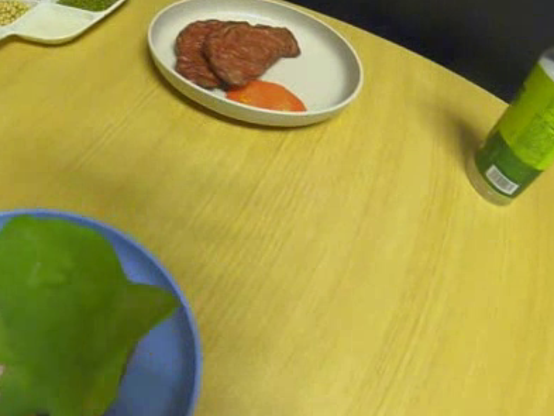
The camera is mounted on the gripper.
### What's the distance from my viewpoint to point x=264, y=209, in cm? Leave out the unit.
33.7

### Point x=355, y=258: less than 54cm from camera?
Yes.

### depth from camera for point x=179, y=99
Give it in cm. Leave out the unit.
38.7

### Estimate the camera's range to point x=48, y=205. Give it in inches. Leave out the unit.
11.5

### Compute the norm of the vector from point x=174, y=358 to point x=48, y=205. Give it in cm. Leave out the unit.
15.3

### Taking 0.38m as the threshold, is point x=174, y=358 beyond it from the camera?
No.

